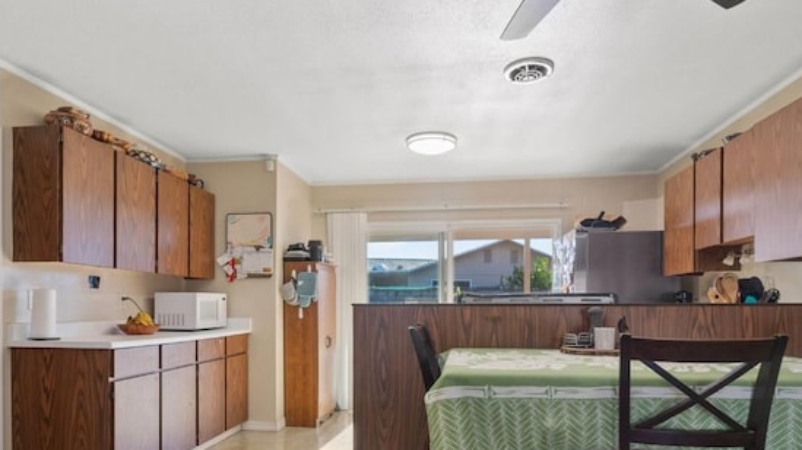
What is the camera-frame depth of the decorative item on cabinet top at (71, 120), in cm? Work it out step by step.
Edge pixels: (44, 115), (94, 130)
Actual span across the line of sight ≈ 30.4 cm
Span in the image = sqrt((94 - 44)^2 + (130 - 115)^2) = 52 px
Focal length ≈ 470 px
Depth = focal length * actual span / span in the image = 470 * 30.4 / 52 = 274.8 cm
